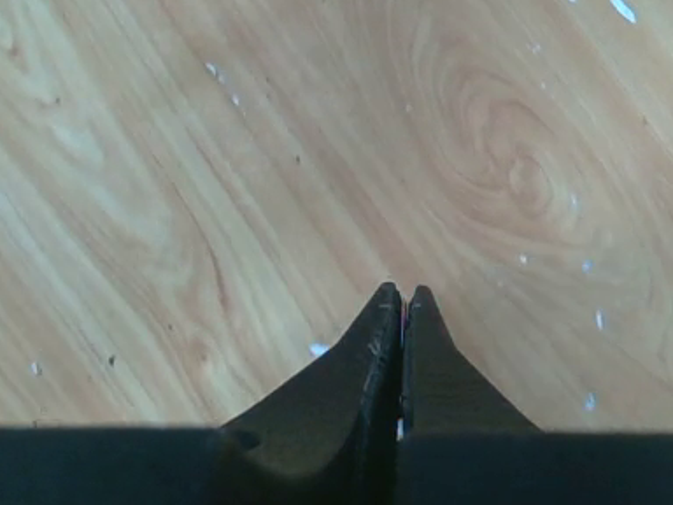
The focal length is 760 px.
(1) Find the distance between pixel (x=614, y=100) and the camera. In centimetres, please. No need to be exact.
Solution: The depth of pixel (x=614, y=100) is 18 centimetres.
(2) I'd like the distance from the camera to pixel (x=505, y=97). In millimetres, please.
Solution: Pixel (x=505, y=97) lies at roughly 184 millimetres from the camera.
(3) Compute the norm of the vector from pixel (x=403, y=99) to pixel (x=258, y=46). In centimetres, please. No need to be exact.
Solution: Measured point to point, pixel (x=403, y=99) and pixel (x=258, y=46) are 4 centimetres apart.
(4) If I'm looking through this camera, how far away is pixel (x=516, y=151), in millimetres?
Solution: The camera is separated from pixel (x=516, y=151) by 185 millimetres.
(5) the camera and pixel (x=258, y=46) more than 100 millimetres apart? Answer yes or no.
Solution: yes
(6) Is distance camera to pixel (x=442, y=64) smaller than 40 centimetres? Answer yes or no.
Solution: yes
